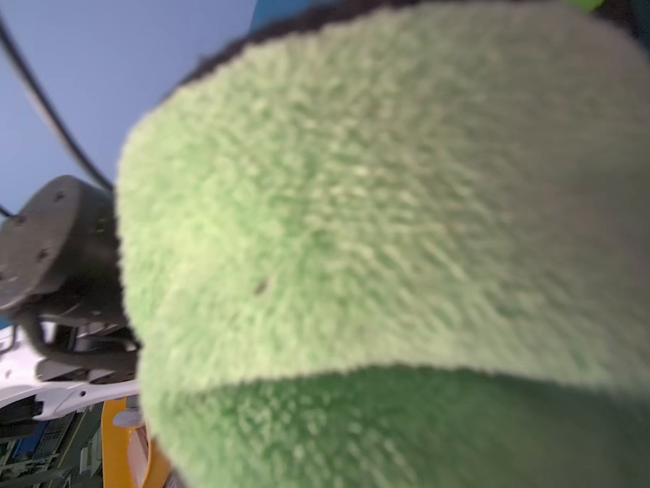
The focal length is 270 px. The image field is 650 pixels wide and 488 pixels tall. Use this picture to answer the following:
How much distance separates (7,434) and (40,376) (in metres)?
0.174

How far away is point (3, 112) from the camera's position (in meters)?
0.390

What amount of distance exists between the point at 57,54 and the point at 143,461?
2.954 feet

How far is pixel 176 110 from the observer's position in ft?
0.178

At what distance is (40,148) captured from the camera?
437 millimetres

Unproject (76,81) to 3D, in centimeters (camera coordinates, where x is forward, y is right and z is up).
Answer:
(42.5, -42.2, 25.6)

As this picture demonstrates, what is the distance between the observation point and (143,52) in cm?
46.2

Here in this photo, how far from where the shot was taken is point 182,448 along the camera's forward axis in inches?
2.19

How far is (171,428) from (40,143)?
62.8 cm

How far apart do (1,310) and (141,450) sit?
0.880 m

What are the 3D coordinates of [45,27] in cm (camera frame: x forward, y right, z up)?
(37.7, -42.7, 30.8)

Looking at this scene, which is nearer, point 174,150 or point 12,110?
point 174,150

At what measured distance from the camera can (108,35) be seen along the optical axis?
423 millimetres

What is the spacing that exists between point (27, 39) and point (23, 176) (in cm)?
20.8

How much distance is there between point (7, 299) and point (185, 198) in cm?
14.1

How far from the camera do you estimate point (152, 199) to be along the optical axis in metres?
0.057

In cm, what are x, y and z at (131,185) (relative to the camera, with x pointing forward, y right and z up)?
(5.9, -4.4, 1.2)

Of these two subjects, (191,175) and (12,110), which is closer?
(191,175)

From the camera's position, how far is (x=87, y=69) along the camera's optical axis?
42.6cm

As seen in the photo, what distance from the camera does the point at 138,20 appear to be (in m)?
0.438
